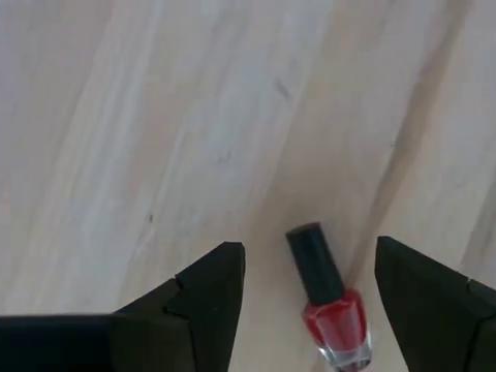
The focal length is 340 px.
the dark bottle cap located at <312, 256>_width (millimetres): 15
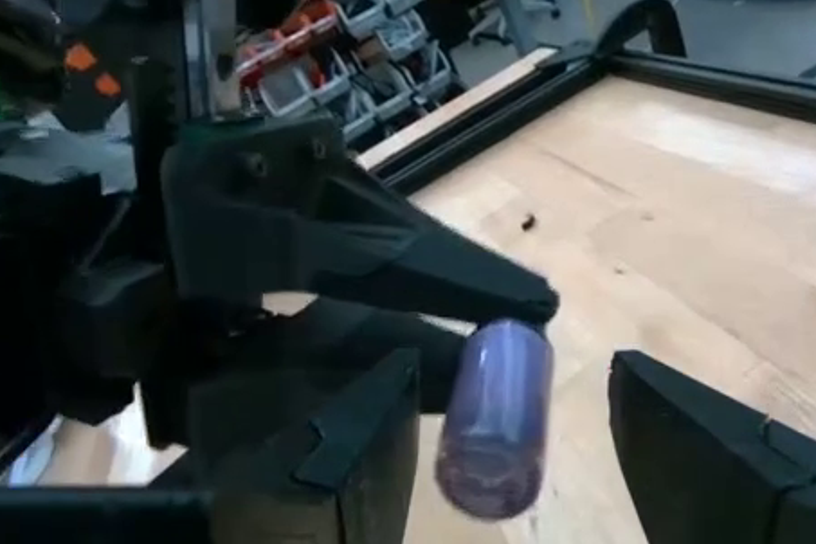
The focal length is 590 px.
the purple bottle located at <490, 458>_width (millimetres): 16
